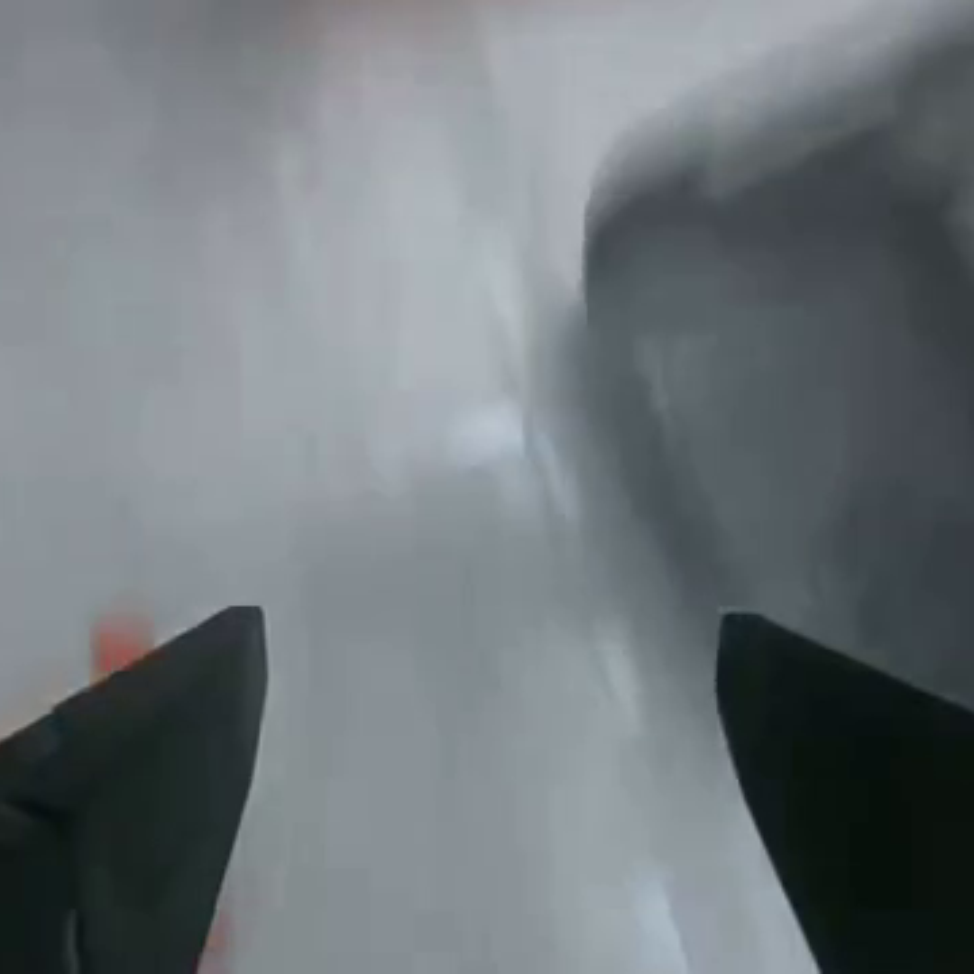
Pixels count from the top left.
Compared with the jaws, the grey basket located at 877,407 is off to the right.
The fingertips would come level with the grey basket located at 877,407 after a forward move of 16 cm.
